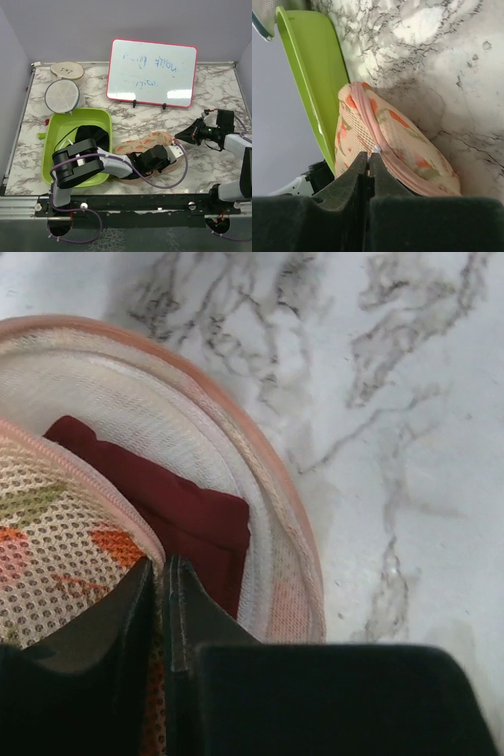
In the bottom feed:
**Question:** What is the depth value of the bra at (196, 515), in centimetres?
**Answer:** 15.9 cm

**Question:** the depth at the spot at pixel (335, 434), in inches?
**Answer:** 6.9 in

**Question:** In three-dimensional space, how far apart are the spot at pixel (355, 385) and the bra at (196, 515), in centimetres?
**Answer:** 7.8 cm

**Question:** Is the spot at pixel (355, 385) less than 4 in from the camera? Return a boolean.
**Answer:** False

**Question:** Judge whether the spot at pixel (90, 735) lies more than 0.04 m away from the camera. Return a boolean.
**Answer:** True

